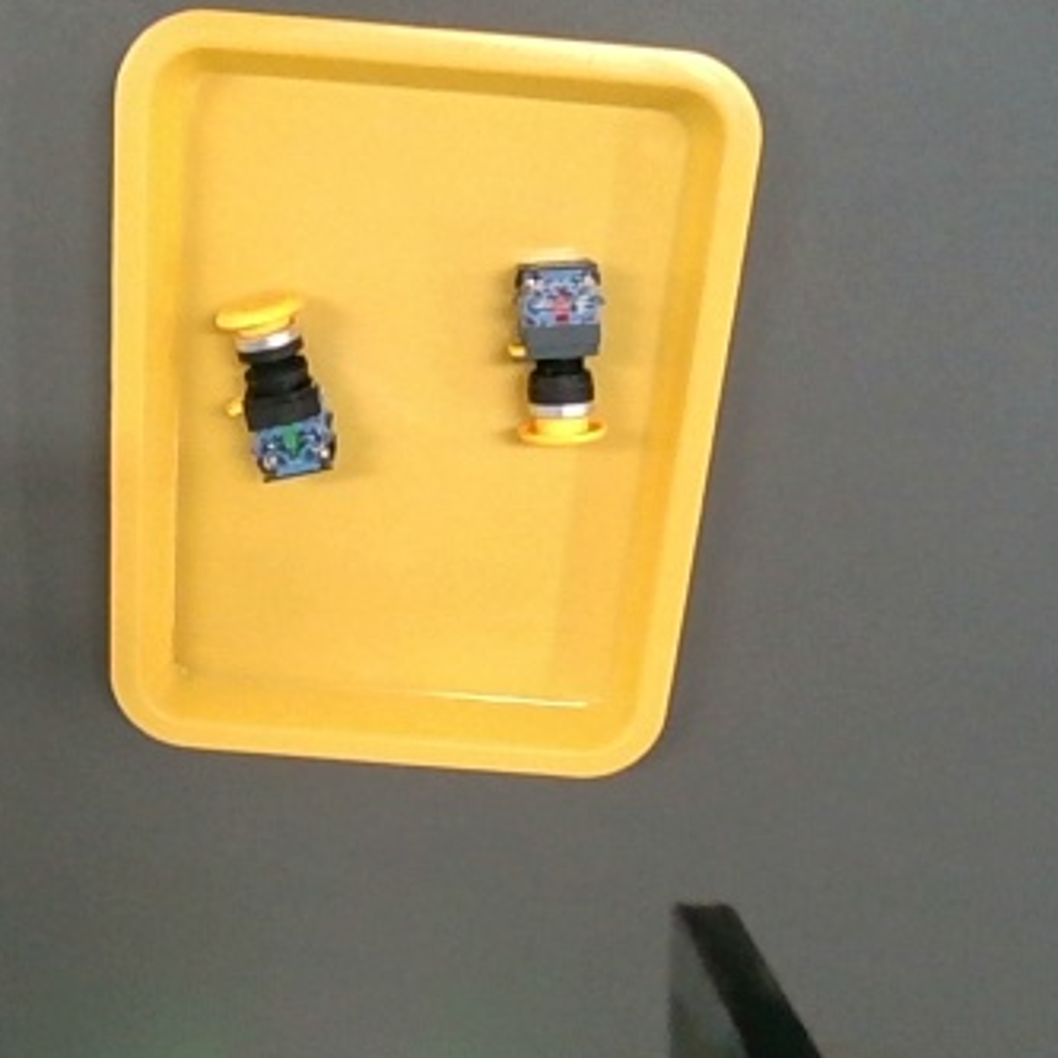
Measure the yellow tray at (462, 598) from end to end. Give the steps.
Actual size ≈ 33.1 cm
Opposite edges: (384, 762), (445, 34)
Apparent size = √((445 − 384)² + (762 − 34)²) = 731 px
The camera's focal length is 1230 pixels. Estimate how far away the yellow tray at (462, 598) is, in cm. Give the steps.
Depth = focal length × actual size ÷ apparent size = 1230 × 33.1 ÷ 731 = 55.7 cm
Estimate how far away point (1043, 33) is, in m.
0.508
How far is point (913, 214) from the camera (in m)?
0.533
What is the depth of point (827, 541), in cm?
58.2
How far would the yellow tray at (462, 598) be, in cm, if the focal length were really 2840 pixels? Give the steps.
Depth = focal length × actual size ÷ apparent size = 2840 × 33.1 ÷ 731 = 128.6 cm
